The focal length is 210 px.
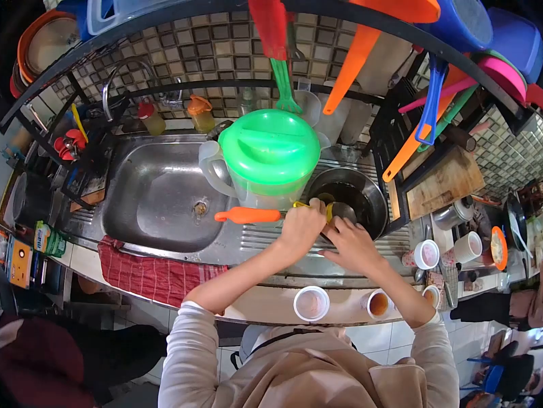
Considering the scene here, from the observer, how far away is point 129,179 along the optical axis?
67.5 cm

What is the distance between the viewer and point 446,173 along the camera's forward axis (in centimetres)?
31.4

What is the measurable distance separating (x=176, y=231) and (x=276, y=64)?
1.933ft

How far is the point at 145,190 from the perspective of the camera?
27.04 inches

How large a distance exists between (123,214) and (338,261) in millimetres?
708

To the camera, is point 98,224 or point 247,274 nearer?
point 247,274

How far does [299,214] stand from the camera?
1.132ft

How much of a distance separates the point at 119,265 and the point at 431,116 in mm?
700

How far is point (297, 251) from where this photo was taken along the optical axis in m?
0.32

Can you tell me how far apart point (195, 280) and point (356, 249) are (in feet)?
1.21

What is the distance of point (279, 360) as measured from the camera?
0.735 ft

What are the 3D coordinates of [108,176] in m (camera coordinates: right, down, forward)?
(-0.599, -0.107, 0.592)

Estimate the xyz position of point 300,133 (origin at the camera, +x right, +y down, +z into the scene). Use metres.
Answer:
(0.045, -0.111, 0.314)

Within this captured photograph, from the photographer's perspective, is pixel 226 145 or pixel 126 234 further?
pixel 126 234

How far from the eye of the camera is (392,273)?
0.30 metres

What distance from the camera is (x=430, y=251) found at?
420mm

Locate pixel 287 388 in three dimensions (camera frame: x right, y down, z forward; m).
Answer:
(0.016, 0.203, 0.163)

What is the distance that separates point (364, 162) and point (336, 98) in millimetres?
461

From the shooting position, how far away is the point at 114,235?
1.793 feet

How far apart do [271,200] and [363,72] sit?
0.39m
